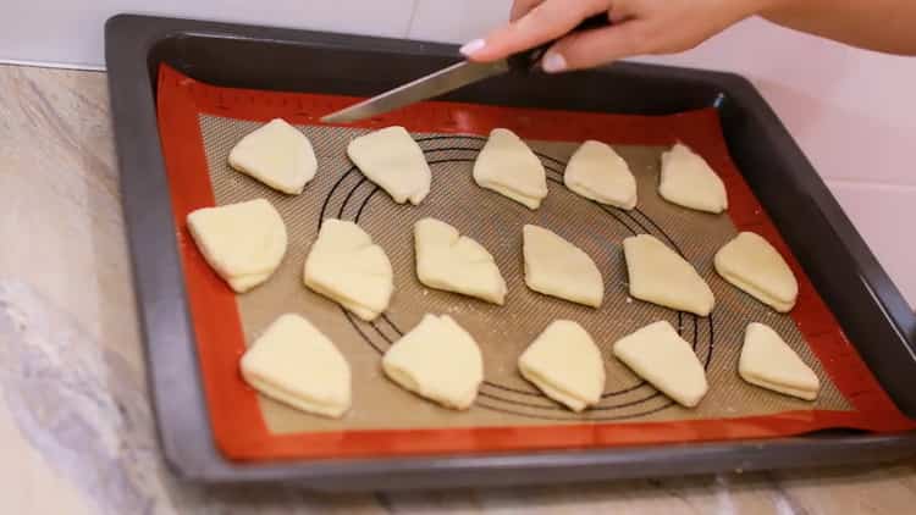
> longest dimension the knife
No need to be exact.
0.18m
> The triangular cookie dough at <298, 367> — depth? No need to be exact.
0.84m
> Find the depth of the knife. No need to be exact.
0.91m
